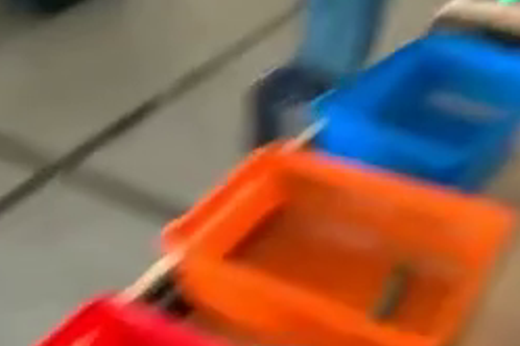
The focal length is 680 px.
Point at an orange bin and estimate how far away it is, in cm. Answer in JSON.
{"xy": [337, 253], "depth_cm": 41.6}
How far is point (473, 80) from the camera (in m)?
0.507
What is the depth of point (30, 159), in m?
2.168
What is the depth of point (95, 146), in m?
2.202
